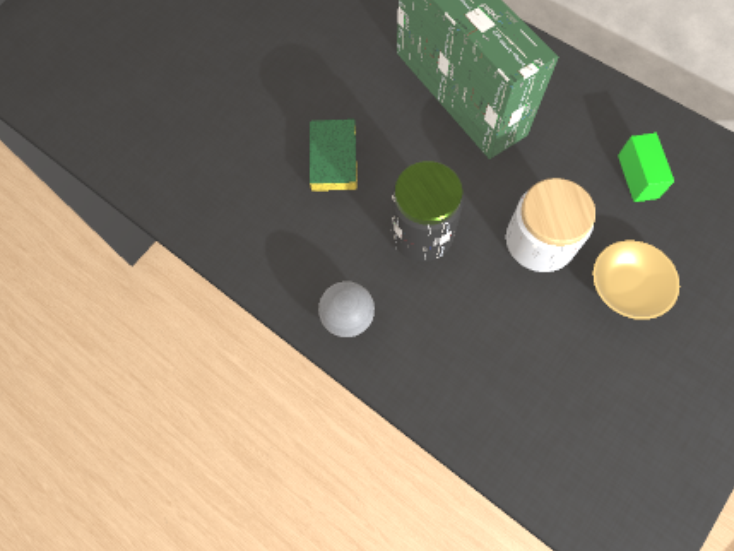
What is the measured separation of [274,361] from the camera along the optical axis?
1.694m

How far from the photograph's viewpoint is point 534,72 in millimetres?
728

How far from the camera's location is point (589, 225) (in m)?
0.740

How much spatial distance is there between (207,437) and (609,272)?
115.2 centimetres

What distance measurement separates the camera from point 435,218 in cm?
71.4

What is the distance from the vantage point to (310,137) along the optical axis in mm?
864

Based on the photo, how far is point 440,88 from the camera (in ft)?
2.891

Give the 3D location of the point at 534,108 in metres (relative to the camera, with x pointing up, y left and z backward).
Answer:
(0.212, -0.212, -0.821)

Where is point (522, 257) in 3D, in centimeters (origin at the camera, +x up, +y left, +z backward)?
(2.3, -19.0, -80.4)

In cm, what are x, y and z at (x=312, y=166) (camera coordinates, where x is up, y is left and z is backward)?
(14.4, 7.3, -85.0)

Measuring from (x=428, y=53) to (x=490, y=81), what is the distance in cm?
13.2

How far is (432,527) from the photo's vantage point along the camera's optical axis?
5.113 ft

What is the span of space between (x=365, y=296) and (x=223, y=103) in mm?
377

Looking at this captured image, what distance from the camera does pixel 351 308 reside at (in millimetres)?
745

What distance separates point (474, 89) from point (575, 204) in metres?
0.190

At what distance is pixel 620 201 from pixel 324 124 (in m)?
0.403

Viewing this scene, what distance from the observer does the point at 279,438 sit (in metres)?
1.630
